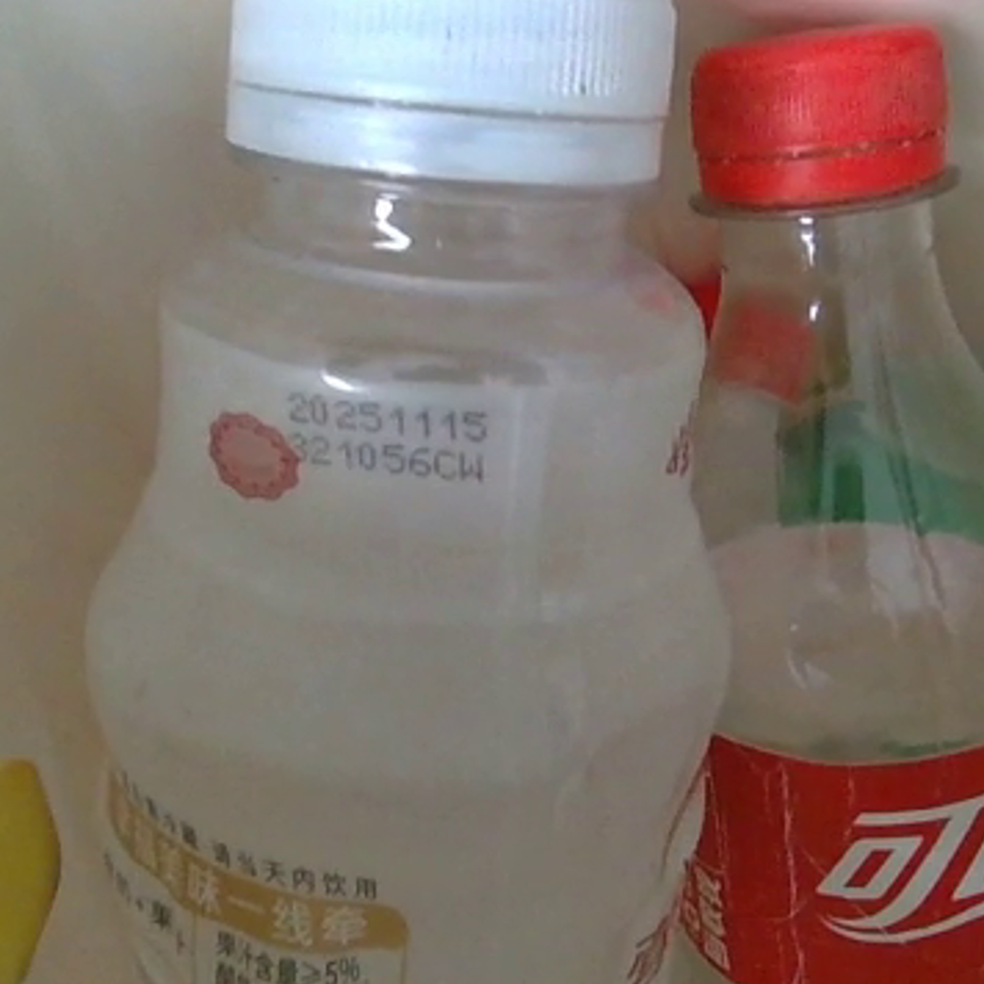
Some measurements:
> Which direction, right or left as seen in the image, should the red-capped plastic bottle at [877, 899] be nudged to get it farther from the white bottle at [410, 620]?
right
> If someone meant to list the red-capped plastic bottle at [877, 899] and the white bottle at [410, 620] from right to left but mistakenly went left to right, which would they name first, the white bottle at [410, 620] or the red-capped plastic bottle at [877, 899]?
the white bottle
